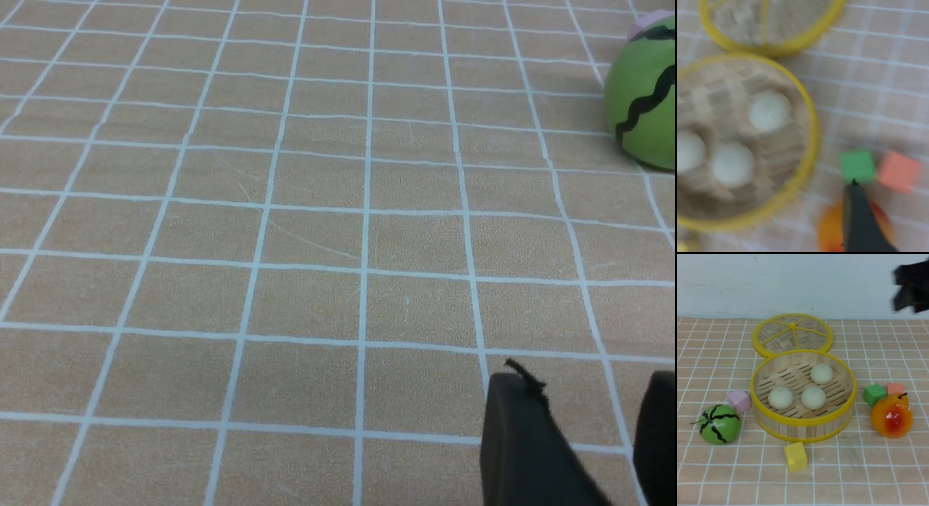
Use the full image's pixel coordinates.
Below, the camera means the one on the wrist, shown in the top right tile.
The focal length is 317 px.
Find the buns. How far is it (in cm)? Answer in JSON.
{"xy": [768, 110], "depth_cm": 36.6}
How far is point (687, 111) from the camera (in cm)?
42.6
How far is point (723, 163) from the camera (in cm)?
36.1
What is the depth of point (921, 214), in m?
0.35
